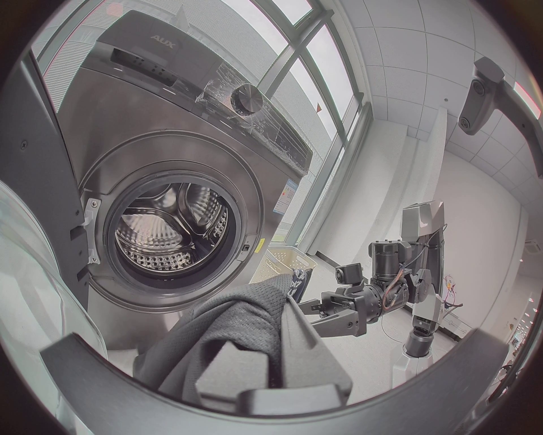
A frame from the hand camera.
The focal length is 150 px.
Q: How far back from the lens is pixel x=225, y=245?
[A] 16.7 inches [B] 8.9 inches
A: A
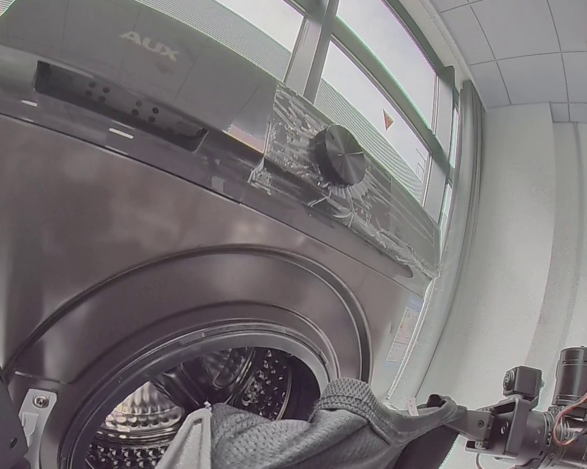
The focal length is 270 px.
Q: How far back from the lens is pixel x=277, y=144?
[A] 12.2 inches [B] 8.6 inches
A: B
